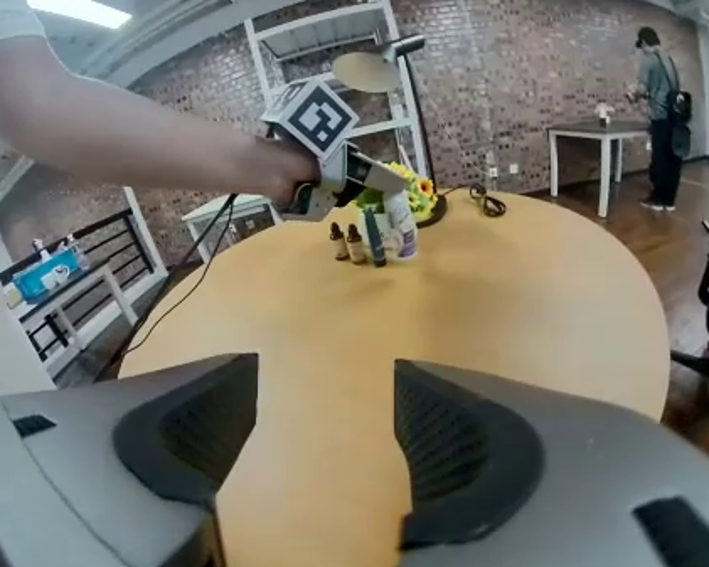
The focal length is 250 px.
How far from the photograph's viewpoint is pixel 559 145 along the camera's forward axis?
205.5 centimetres

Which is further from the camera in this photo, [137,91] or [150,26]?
[137,91]

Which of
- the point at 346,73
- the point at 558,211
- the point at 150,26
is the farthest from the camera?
the point at 150,26

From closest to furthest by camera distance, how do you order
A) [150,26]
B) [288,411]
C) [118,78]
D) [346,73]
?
[288,411] → [346,73] → [150,26] → [118,78]

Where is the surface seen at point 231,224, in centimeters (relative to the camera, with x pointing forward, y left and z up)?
(257.3, 136.8, 62.4)

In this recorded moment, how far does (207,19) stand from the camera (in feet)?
4.531

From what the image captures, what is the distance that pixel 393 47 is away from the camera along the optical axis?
42.8 centimetres

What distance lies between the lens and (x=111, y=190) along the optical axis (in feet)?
7.635

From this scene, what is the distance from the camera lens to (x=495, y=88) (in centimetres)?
180.6

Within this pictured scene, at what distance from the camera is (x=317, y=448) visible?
225 millimetres

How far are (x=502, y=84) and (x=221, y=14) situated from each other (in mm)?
2843

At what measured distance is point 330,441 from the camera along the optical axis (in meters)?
0.229

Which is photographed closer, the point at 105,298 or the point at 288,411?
the point at 288,411

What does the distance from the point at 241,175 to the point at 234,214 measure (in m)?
1.809

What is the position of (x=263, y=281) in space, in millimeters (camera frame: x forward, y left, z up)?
(533, 196, 0)

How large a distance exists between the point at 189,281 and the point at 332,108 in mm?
611

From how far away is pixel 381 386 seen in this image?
27.3cm

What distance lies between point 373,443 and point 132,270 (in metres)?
3.709

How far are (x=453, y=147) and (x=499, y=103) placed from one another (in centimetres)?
64.5

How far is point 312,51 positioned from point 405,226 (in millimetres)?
2308

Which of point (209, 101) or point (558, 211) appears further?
point (209, 101)

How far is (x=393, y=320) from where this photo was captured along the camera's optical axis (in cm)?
35.6

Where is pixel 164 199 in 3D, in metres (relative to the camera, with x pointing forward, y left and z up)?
(2.416, 2.254, 0.918)
